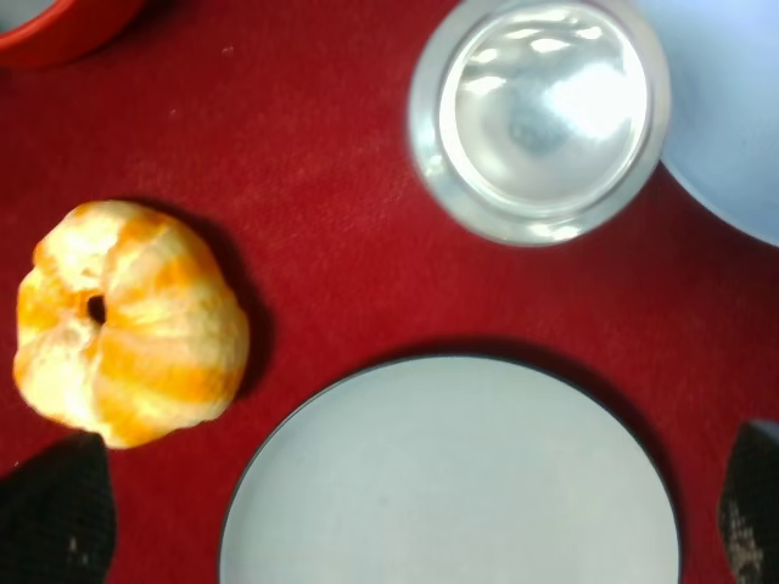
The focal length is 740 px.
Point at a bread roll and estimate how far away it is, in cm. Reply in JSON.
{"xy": [129, 321], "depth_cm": 31.7}
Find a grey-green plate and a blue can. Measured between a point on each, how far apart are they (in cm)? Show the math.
Grey-green plate: at (449, 481), depth ≈ 37.0 cm
Blue can: at (538, 114), depth ≈ 18.0 cm
Difference across the image ≈ 13.8 cm
Depth difference = 37.0 − 18.0 = 19.0 cm
Straight-line distance = √(difference across the image² + depth difference²) = √(13.8² + 19.0²) = 23.5 cm
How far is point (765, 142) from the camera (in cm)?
34.0
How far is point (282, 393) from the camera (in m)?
0.37
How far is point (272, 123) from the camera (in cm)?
34.6
